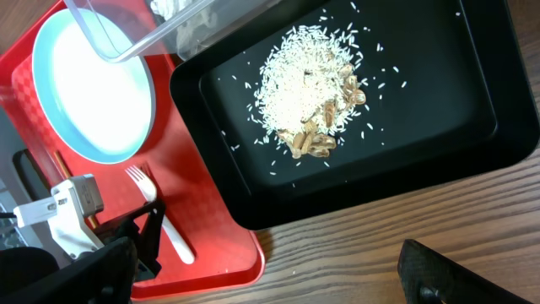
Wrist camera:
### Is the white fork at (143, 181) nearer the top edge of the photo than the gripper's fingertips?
Yes.

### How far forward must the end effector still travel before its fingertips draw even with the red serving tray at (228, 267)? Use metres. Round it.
0.20m.

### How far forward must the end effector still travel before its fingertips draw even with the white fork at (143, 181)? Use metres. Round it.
0.25m.

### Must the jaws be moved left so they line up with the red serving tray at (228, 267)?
Yes.

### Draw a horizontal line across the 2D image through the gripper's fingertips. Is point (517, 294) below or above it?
Below.

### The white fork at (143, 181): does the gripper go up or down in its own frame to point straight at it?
Down.

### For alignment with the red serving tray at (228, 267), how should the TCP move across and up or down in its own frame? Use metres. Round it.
Left 0.05m; down 0.23m.

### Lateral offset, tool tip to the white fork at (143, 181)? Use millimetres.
Left 169mm.

